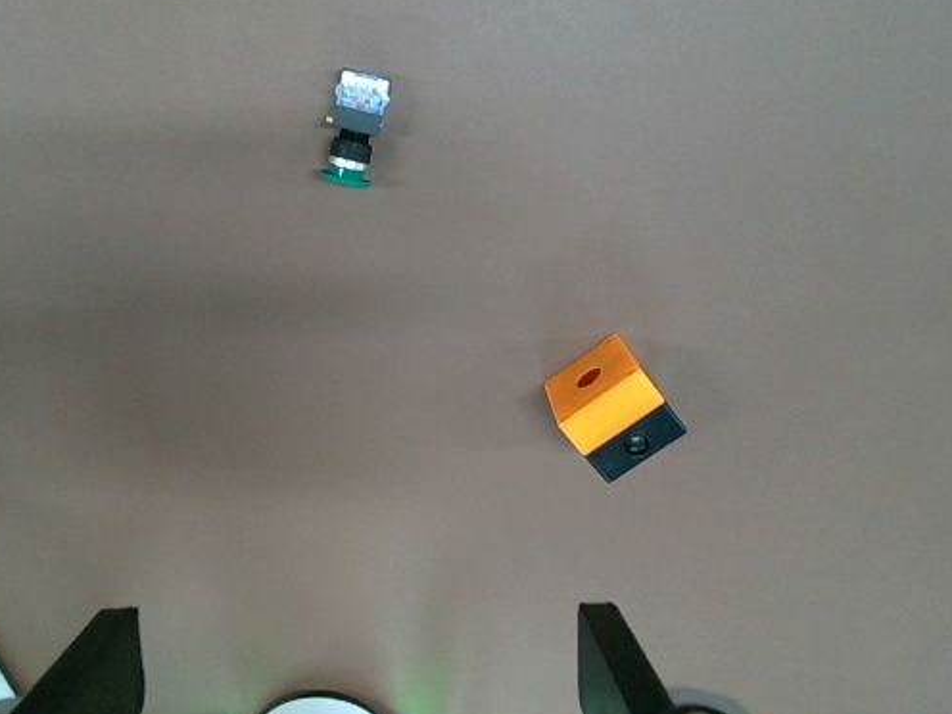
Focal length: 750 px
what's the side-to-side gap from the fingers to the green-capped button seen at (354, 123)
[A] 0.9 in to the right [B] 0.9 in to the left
B
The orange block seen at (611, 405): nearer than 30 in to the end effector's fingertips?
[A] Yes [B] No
A
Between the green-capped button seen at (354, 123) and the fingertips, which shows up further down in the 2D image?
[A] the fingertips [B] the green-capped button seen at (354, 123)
A
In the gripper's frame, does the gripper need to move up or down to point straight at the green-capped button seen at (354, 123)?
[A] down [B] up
B
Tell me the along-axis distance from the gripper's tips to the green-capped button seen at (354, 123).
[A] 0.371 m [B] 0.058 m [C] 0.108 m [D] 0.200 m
A
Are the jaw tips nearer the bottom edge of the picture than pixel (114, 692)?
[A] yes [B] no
B
